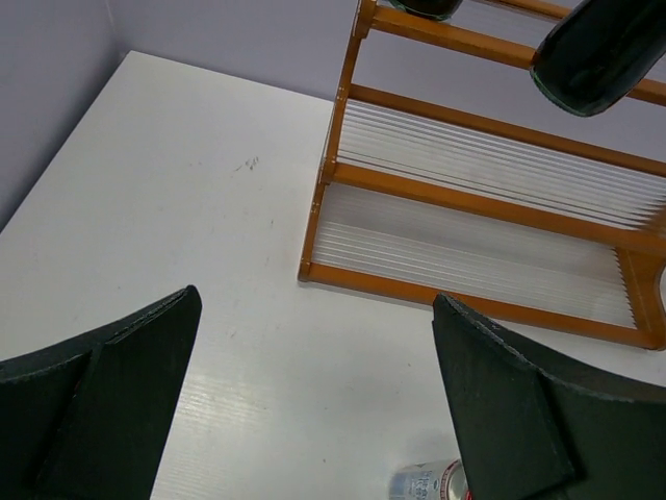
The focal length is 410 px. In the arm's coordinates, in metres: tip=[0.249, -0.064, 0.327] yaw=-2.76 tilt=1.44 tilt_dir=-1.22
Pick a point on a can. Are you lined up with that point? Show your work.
Can: pixel (435, 479)
Spot straight below the gripper: (261, 429)
Gap right in the image: about 0.133 m
Gap up in the image: about -0.048 m
Image right, in the arm's axes = (cos(yaw), sin(yaw)) = (cos(-2.76), sin(-2.76)) = (-0.928, -0.372)
Image up, in the arm's axes = (-sin(yaw), cos(yaw)) = (0.372, -0.928)
Move = gap right * image right + gap up * image up = 0.133 * (-0.928, -0.372) + (-0.048) * (0.372, -0.928) = (-0.141, -0.005) m
Target = tip + move = (0.249, -0.064) + (-0.141, -0.005) = (0.108, -0.069) m
Distance to move = sqrt((-0.141)^2 + (-0.005)^2) = 0.141 m
Lined up (within 0.02 m)? 0.141 >= 0.02, so no
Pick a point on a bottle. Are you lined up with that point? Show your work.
Bottle: pixel (602, 49)
Spot straight below the gripper: (261, 429)
Gap right in the image: about 0.168 m
Gap up in the image: about 0.174 m
Image right, in the arm's axes = (cos(yaw), sin(yaw)) = (cos(-2.76), sin(-2.76)) = (-0.928, -0.372)
Image up, in the arm's axes = (-sin(yaw), cos(yaw)) = (0.372, -0.928)
Move = gap right * image right + gap up * image up = 0.168 * (-0.928, -0.372) + 0.174 * (0.372, -0.928) = (-0.091, -0.224) m
Target = tip + move = (0.249, -0.064) + (-0.091, -0.224) = (0.158, -0.288) m
Distance to move = sqrt((-0.091)^2 + (-0.224)^2) = 0.242 m
Lined up (within 0.02 m)? 0.242 >= 0.02, so no
